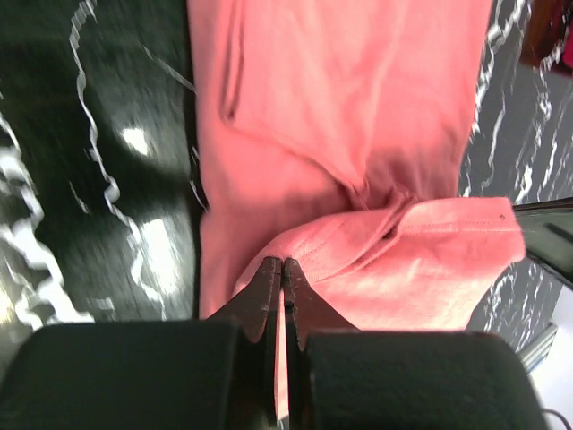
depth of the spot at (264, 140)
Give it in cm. 16.3 cm
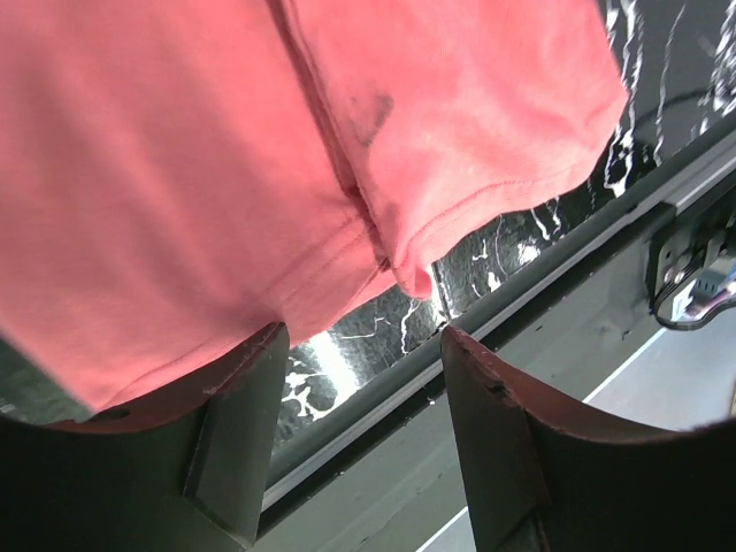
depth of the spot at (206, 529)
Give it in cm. 8.0 cm
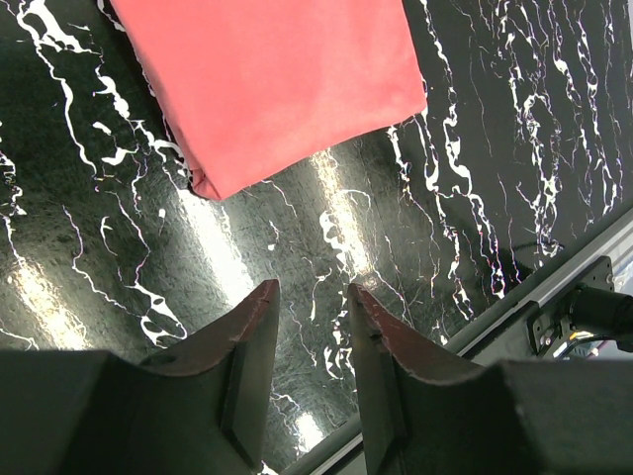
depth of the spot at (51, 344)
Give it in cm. 25.7 cm
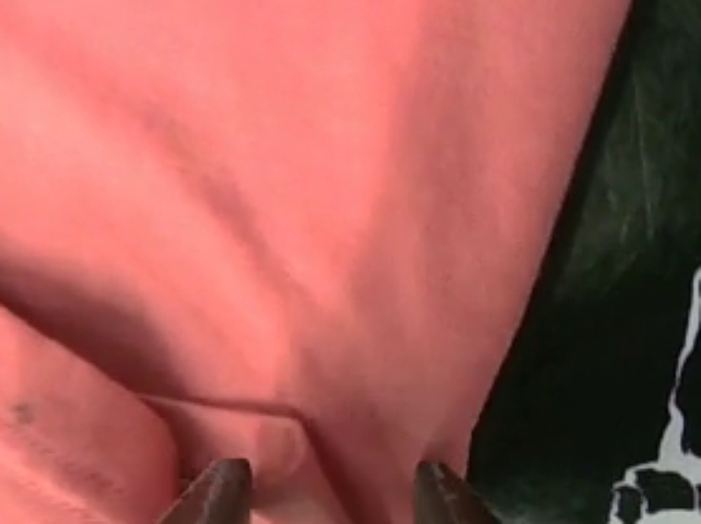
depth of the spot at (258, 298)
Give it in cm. 15.1 cm
